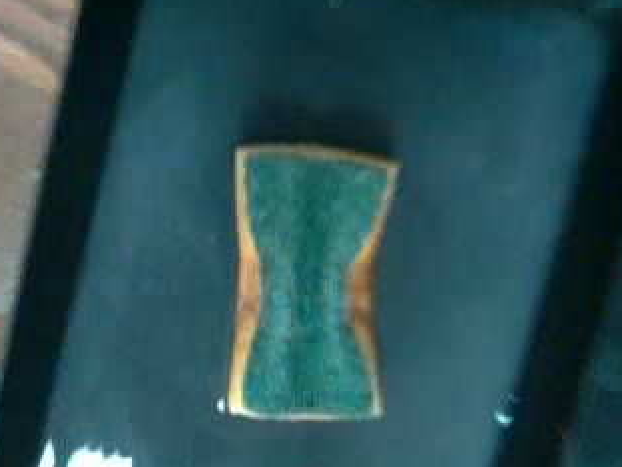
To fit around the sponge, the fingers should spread 5 cm.
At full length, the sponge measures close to 9 cm.
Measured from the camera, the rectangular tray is 25 cm away.
